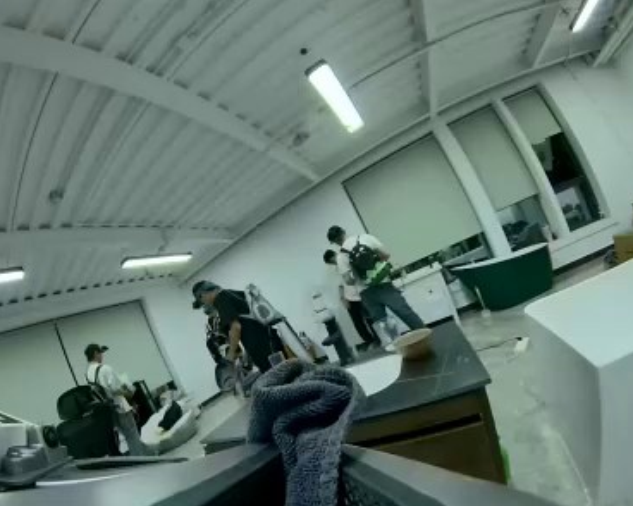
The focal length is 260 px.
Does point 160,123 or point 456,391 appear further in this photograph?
point 160,123

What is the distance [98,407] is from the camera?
1308 mm

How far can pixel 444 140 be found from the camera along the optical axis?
363.4cm

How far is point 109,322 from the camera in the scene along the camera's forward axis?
3634mm

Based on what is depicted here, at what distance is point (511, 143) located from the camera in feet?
10.951

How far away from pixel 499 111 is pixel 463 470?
4548mm

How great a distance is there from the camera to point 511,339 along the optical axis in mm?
1923

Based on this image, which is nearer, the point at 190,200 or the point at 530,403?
the point at 530,403

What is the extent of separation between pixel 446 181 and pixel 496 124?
1175mm

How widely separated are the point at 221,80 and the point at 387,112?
7.769 feet

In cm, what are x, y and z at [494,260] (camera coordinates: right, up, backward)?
(218.9, -1.0, -292.6)

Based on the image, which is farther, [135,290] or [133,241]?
[135,290]

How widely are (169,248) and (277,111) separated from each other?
9.690 feet

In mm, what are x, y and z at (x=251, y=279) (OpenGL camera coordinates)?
(-1180, -466, -4661)

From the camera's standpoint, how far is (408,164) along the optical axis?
154.46 inches

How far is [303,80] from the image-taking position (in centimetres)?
236.2

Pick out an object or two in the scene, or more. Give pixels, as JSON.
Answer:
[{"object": "cloth", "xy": [301, 393]}]

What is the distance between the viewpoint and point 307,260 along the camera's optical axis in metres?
4.330
